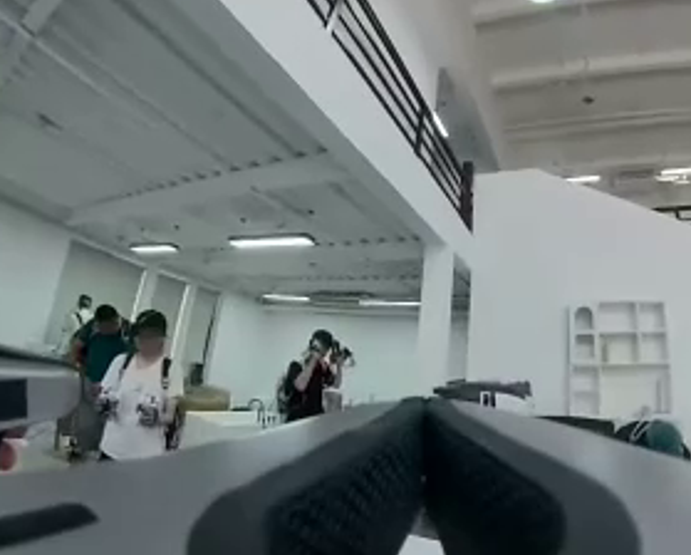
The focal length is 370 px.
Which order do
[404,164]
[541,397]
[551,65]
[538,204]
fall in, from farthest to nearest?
[551,65] > [538,204] > [541,397] > [404,164]

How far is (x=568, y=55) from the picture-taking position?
5.148 meters

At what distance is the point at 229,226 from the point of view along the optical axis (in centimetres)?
496.0

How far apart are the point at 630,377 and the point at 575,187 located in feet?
7.739

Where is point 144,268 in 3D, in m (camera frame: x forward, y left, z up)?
(7.449, 4.063, 0.092)

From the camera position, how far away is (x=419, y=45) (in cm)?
383.1

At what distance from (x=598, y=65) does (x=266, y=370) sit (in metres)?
9.064

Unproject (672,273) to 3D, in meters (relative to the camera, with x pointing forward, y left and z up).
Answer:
(3.135, -3.508, -0.082)

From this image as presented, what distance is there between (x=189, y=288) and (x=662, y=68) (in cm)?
1020.4

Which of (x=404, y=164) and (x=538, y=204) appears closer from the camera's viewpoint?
(x=404, y=164)

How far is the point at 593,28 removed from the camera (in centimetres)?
445.2

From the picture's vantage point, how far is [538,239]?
4.064 meters

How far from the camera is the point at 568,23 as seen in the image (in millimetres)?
4536

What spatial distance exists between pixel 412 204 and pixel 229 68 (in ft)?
5.546

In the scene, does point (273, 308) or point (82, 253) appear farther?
point (273, 308)

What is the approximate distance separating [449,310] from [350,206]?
4.799 feet

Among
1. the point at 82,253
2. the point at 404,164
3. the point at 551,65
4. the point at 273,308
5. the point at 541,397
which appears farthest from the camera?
the point at 273,308

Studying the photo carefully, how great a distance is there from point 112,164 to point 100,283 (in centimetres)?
396.3

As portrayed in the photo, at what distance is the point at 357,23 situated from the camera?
2.459 metres

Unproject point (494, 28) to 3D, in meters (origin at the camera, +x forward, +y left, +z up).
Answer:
(5.098, -2.392, 4.198)

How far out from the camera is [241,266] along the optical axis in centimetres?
691.1

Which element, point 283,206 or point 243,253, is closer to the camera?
point 283,206

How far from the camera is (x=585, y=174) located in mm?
7571
